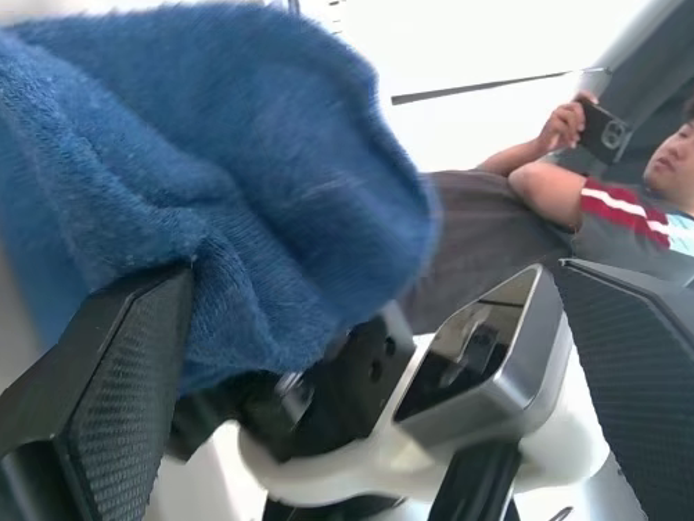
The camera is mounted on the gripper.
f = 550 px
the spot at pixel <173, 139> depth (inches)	4.5
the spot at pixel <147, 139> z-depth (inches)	4.0
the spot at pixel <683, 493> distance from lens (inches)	2.8
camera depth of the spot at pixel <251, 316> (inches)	3.9
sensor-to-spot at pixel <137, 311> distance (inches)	2.9
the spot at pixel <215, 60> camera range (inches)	4.5
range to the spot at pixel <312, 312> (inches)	4.4
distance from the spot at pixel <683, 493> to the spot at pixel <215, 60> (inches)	4.3
